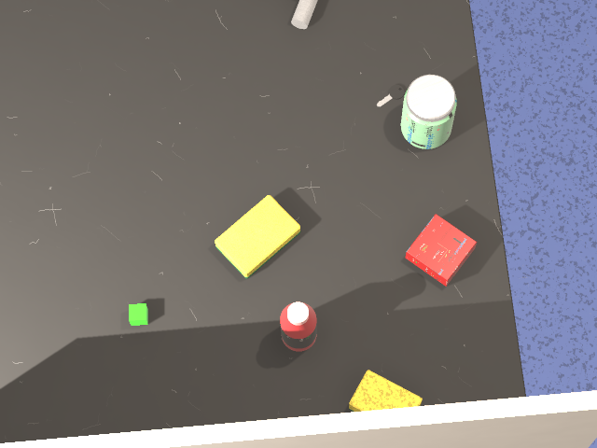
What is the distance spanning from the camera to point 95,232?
7.268ft

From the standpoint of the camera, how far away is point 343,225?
2.21 metres

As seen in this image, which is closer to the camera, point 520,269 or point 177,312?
point 177,312

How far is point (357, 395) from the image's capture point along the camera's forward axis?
2.09m

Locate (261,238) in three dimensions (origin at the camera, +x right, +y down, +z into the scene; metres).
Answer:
(-0.054, 0.021, 2.182)

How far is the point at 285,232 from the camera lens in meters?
2.19

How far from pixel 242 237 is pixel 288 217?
0.07 metres

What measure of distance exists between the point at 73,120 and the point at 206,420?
20.21 inches

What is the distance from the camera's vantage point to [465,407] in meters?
1.57

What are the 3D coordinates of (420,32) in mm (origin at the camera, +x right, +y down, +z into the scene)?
(190, -299, 2323)

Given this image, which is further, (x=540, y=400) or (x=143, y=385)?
(x=143, y=385)

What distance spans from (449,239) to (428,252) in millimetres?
37

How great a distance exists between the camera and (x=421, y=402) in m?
2.10

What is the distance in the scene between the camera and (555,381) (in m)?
2.89

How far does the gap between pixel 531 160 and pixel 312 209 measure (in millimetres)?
951

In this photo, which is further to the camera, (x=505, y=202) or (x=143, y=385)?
(x=505, y=202)

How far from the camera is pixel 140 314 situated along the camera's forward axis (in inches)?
84.46
